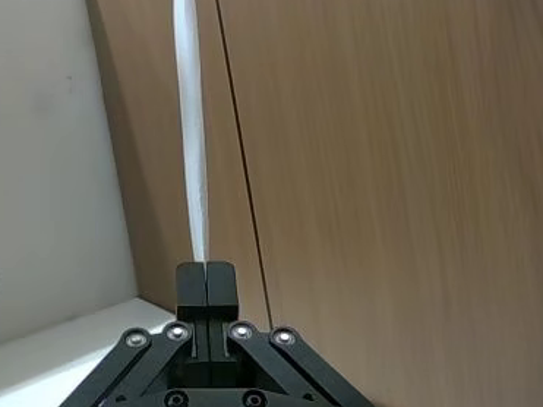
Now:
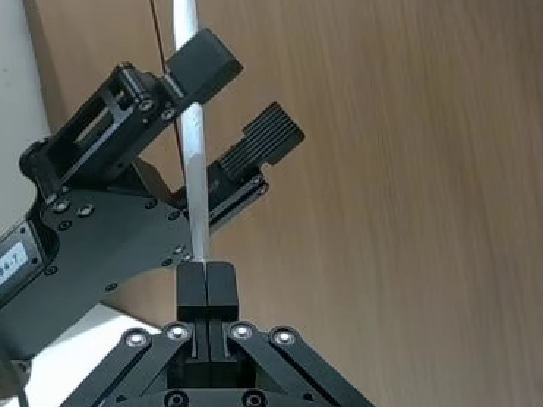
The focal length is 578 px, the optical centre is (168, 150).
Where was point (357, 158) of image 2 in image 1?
[426, 173]
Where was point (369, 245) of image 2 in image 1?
[435, 257]
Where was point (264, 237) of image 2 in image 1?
[326, 246]
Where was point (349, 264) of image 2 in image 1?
[413, 275]
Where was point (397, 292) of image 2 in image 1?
[463, 303]
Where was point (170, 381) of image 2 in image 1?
on the gripper
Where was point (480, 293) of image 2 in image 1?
out of view
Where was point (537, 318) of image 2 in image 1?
out of view
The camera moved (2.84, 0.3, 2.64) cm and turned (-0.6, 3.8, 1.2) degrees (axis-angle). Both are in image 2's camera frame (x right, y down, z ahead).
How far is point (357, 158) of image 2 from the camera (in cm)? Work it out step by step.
Match in image 1: (426, 173)
Lens distortion: small
Corrected for the turn = (426, 173) rotated by (0.6, -3.8, -1.2) degrees = (382, 162)
Shift in x = 382 - 357 = 25 px
Pixels from centre = 382 - 168 = 214 px
Depth = (focal length * move right - pixels from centre * move ahead) / shift = (578 * 2.84 - 214 * 2.64) / 25 = (1641.52 - 564.96) / 25 = 1076.56 / 25 = 43.1 cm
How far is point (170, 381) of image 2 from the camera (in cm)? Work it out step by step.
Match in image 1: it moves with the camera, so can't triangulate
Depth ≈ 14.2 cm
